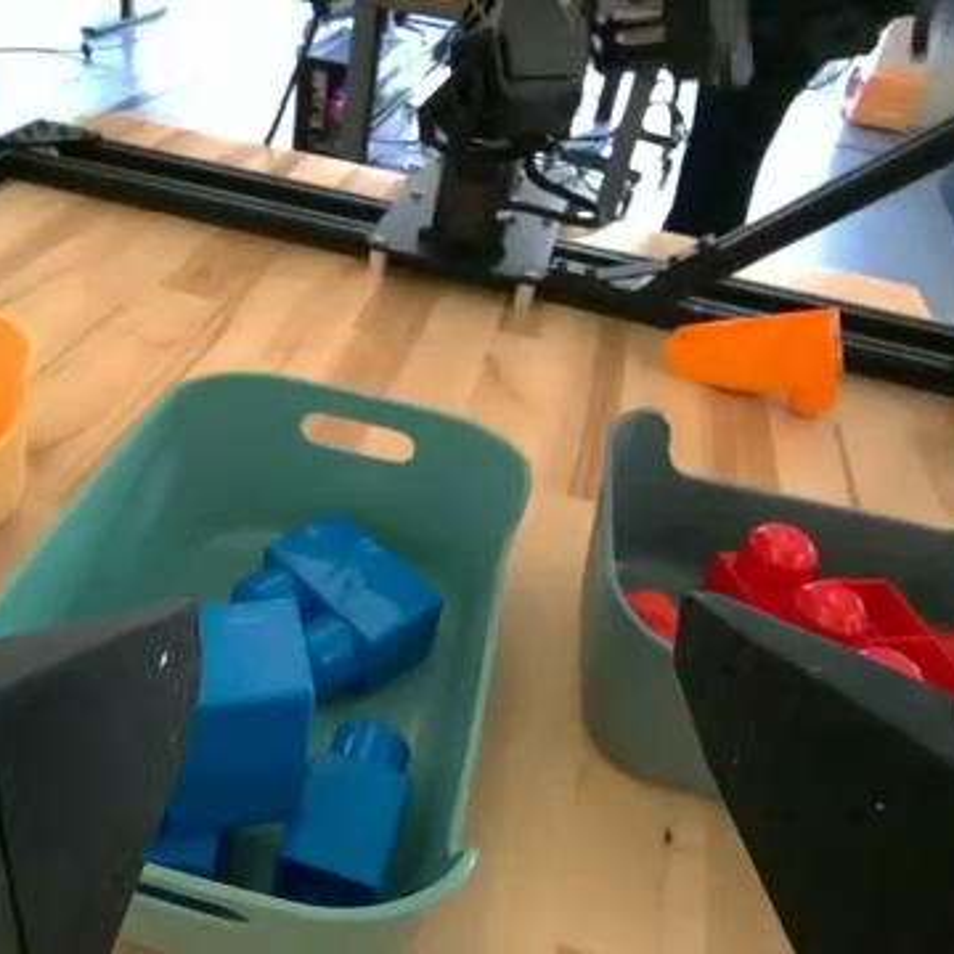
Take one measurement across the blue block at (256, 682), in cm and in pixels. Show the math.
Physical span: about 6.6 cm
Opposite edges: (231, 827), (270, 602)
Span in the image = sqrt((270 - 231)^2 + (827 - 602)^2) = 228 px
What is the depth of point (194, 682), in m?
0.104
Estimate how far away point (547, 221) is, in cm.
65.3
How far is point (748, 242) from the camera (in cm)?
56.5
